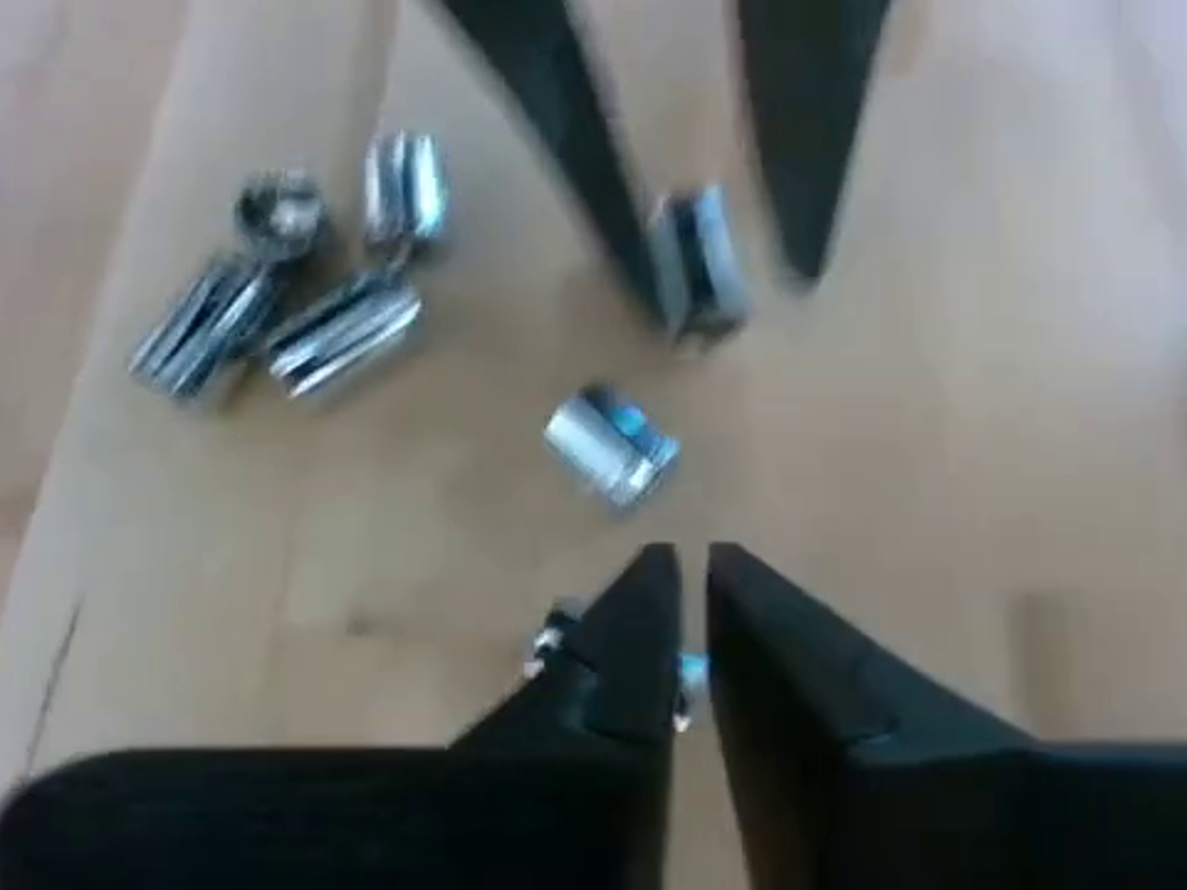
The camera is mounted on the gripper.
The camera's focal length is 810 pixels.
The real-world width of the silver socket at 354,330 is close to 0.6 in.
